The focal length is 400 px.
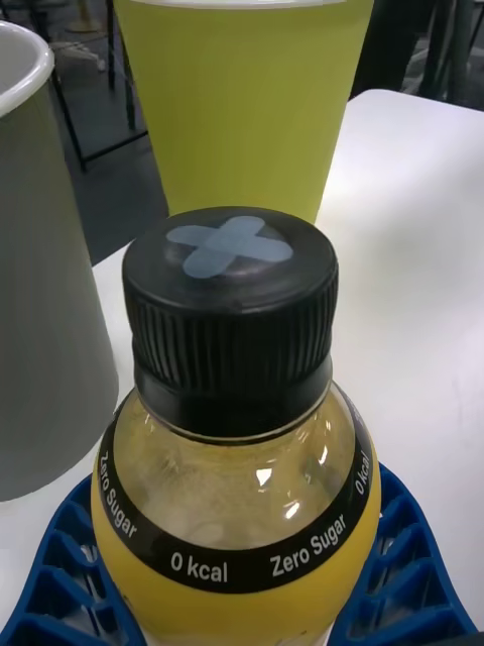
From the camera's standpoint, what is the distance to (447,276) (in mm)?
414

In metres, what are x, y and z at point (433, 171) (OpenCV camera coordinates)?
(0.275, -0.220, 0.561)

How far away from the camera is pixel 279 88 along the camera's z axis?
271 mm

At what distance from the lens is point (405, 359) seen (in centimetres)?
34.2

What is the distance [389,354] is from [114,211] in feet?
5.636

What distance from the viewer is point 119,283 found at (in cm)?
40.9

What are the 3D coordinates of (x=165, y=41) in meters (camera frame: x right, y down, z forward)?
(-0.049, -0.184, 0.255)

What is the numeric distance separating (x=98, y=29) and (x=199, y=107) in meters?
3.801

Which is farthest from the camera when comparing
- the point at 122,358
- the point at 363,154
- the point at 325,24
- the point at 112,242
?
the point at 112,242

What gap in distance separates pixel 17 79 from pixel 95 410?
0.672 ft

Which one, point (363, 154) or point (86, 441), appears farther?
point (363, 154)

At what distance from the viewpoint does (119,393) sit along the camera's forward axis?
322 mm

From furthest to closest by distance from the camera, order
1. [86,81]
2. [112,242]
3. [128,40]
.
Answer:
1. [86,81]
2. [112,242]
3. [128,40]

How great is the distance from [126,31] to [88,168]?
6.728ft

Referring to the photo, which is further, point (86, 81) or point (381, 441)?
point (86, 81)

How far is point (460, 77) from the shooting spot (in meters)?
1.065

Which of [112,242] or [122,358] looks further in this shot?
[112,242]

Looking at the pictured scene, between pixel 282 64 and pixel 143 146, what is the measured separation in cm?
223.4

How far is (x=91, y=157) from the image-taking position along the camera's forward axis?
2087 mm

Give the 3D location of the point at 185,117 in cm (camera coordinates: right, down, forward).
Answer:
(-4.2, -15.5, 29.5)

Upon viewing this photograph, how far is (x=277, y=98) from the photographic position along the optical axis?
277mm

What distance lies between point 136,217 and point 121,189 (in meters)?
0.274

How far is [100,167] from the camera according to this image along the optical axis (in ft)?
6.869
